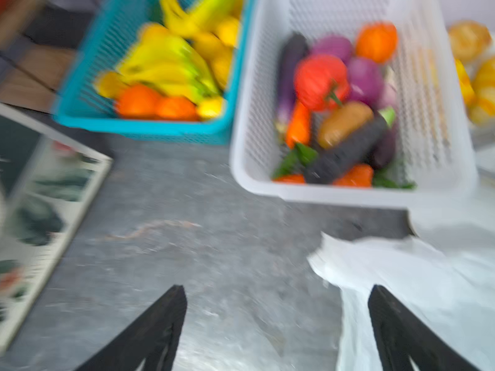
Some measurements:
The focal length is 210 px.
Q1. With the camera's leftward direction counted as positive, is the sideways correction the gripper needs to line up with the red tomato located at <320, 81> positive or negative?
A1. negative

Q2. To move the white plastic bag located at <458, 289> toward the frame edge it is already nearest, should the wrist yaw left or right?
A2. left

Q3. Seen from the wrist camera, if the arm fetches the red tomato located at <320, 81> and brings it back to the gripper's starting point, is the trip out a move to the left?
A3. no

